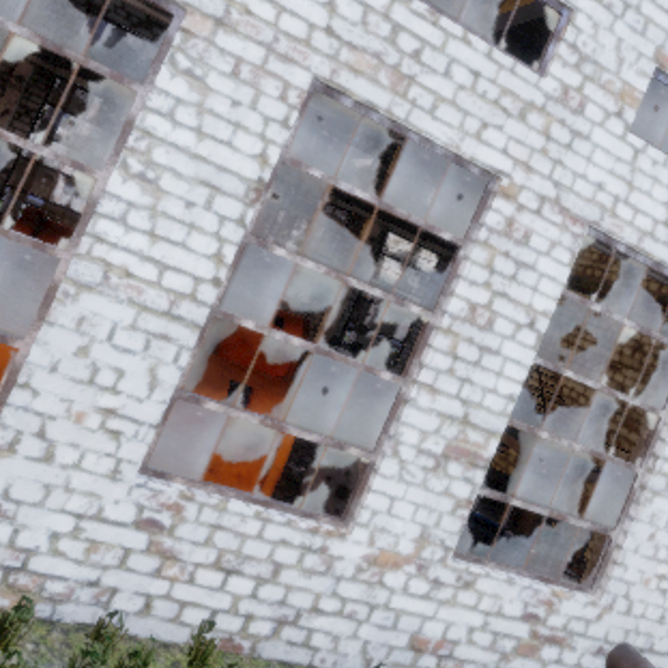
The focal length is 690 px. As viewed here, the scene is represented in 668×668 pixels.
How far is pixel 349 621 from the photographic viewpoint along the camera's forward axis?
9.83 meters

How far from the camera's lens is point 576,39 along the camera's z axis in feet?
28.8

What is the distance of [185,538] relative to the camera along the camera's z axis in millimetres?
8842

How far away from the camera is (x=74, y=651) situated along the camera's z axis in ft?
25.0

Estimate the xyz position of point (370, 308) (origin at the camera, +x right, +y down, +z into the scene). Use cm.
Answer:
(278, -220, 4993)

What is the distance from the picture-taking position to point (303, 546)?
935 centimetres

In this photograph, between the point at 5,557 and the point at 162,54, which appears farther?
the point at 5,557

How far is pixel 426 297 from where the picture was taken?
29.4m

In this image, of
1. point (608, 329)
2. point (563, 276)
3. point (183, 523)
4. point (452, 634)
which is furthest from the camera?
point (608, 329)

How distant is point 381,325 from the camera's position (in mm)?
50512

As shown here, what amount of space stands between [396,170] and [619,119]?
18.2m

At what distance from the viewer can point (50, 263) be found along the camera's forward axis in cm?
2049

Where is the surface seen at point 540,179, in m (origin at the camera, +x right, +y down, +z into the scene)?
(2.87, -2.17, 9.11)

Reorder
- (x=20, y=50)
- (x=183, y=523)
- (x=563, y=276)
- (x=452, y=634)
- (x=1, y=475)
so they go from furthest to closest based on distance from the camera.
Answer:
(x=20, y=50) → (x=452, y=634) → (x=563, y=276) → (x=183, y=523) → (x=1, y=475)

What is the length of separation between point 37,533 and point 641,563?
8.78 meters

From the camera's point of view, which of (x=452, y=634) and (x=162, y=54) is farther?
(x=452, y=634)

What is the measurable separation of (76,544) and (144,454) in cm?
122

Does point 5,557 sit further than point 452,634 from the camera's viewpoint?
No

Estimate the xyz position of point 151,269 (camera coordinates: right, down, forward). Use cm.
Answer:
(-205, -79, 793)

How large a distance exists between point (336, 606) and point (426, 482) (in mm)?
1970

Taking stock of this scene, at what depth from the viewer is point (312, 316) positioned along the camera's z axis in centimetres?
2807

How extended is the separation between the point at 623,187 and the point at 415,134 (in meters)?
3.35

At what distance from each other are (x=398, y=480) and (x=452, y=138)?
4.59 m
